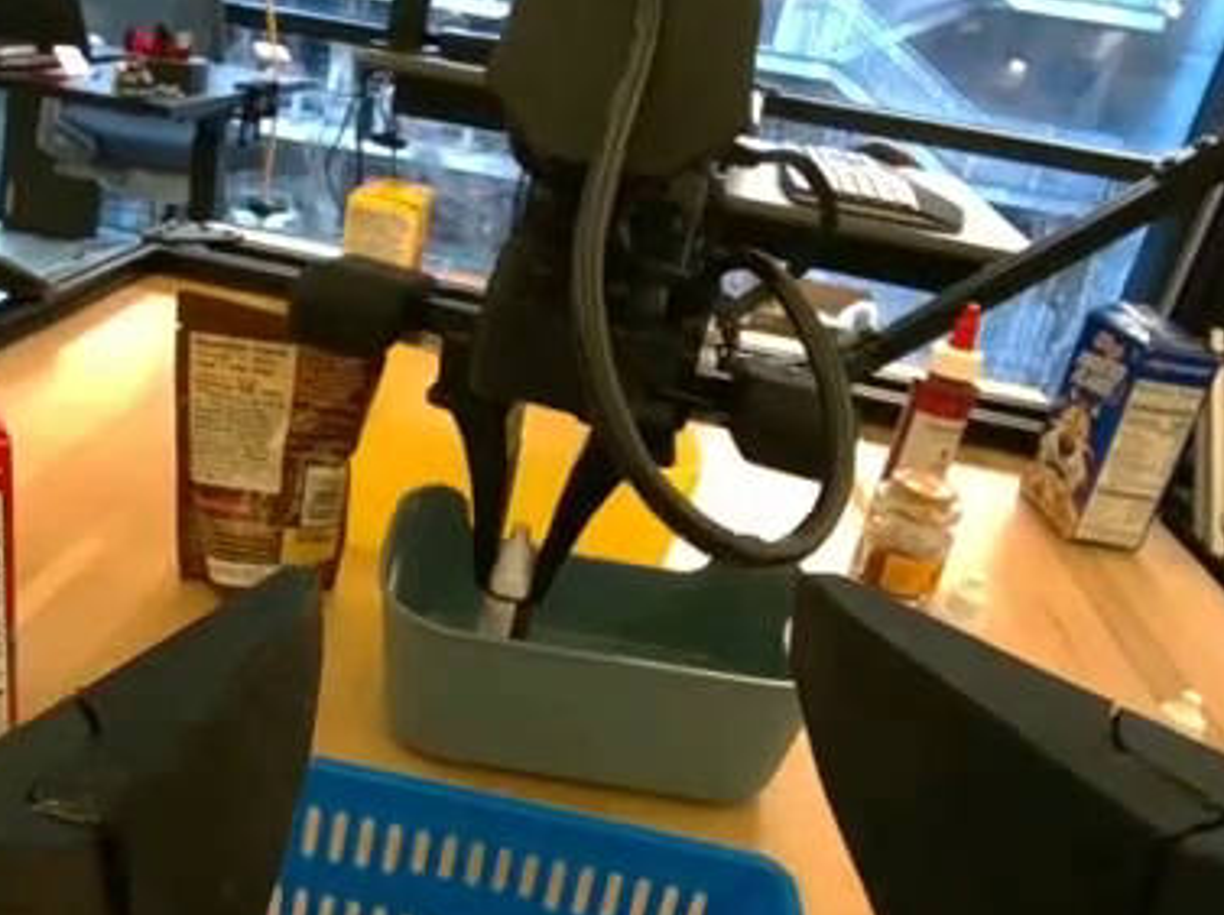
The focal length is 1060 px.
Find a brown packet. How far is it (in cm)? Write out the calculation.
Position in the image: (271, 394)
Opposite edges: (176, 433), (348, 467)
Apparent size = √((348 - 176)² + (467 - 433)²) = 175 px
Actual size ≈ 6.7 cm
Distance from the camera = focal length × actual size / apparent size = 1060 × 6.7 / 175 = 40.6 cm
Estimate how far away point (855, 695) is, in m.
0.092
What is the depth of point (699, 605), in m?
0.419
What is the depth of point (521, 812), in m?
0.259
